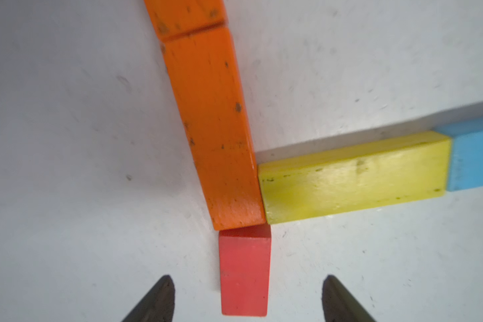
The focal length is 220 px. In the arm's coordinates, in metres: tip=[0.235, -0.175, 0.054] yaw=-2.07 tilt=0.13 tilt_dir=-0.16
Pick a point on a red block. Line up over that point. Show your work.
Red block: pixel (244, 244)
Where the gripper would land: (238, 234)
Gap right in the image ≈ 0.003 m
Gap up in the image ≈ -0.008 m
Image right, in the arm's axes = (cos(yaw), sin(yaw)) = (cos(-2.07), sin(-2.07)) = (-0.479, -0.878)
Image up, in the arm's axes = (-sin(yaw), cos(yaw)) = (0.878, -0.479)
Move = gap right × image right + gap up × image up = 0.003 × (-0.479, -0.878) + (-0.008) × (0.878, -0.479) = (-0.008, 0.001) m
New position = tip + move = (0.235, -0.175) + (-0.008, 0.001) = (0.227, -0.174) m
Distance to move = √((-0.008)² + 0.001²) = 0.008 m
Lined up to begin with (within 0.02 m)? 0.008 < 0.02, so yes
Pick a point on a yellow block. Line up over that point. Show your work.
Yellow block: pixel (393, 171)
Where the gripper would land: (238, 234)
Gap right in the image ≈ 0.073 m
Gap up in the image ≈ 0.036 m
Image right, in the arm's axes = (cos(yaw), sin(yaw)) = (cos(-2.07), sin(-2.07)) = (-0.479, -0.878)
Image up, in the arm's axes = (-sin(yaw), cos(yaw)) = (0.878, -0.479)
Move = gap right × image right + gap up × image up = 0.073 × (-0.479, -0.878) + 0.036 × (0.878, -0.479) = (-0.003, -0.081) m
New position = tip + move = (0.235, -0.175) + (-0.003, -0.081) = (0.232, -0.256) m
Distance to move = √((-0.003)² + (-0.081)²) = 0.081 m
Lined up to begin with (within 0.02 m)? 0.081 ≥ 0.02, so no
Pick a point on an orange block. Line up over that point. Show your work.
Orange block: pixel (200, 59)
Where the gripper would land: (238, 234)
Gap right in the image ≈ -0.015 m
Gap up in the image ≈ 0.083 m
Image right, in the arm's axes = (cos(yaw), sin(yaw)) = (cos(-2.07), sin(-2.07)) = (-0.479, -0.878)
Image up, in the arm's axes = (-sin(yaw), cos(yaw)) = (0.878, -0.479)
Move = gap right × image right + gap up × image up = -0.015 × (-0.479, -0.878) + 0.083 × (0.878, -0.479) = (0.080, -0.027) m
New position = tip + move = (0.235, -0.175) + (0.080, -0.027) = (0.315, -0.202) m
Distance to move = √(0.080² + (-0.027)²) = 0.084 m
Lined up to begin with (within 0.02 m)? 0.084 ≥ 0.02, so no
